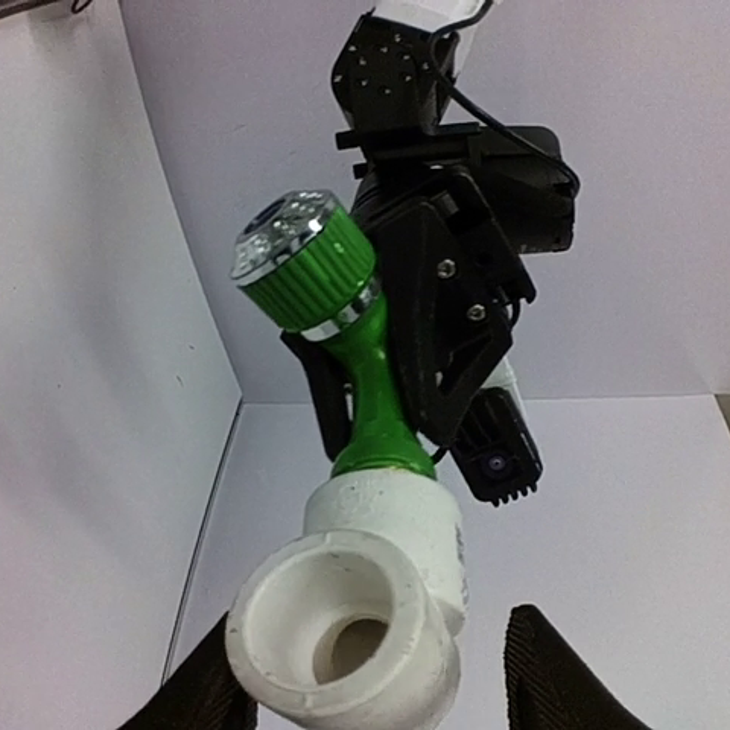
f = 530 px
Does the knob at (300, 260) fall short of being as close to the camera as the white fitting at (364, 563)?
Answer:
yes
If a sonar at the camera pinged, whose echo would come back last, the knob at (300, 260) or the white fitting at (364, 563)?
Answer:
the knob
